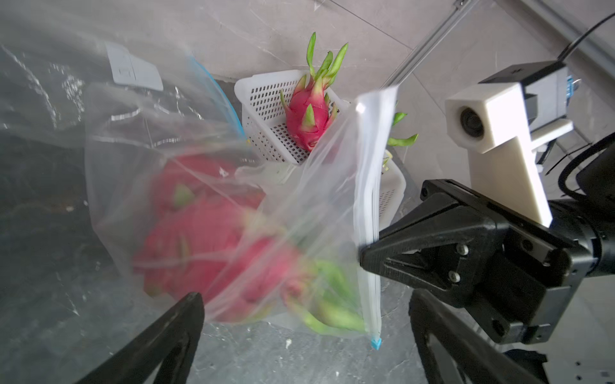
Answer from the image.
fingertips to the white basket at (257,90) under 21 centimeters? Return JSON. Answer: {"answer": false}
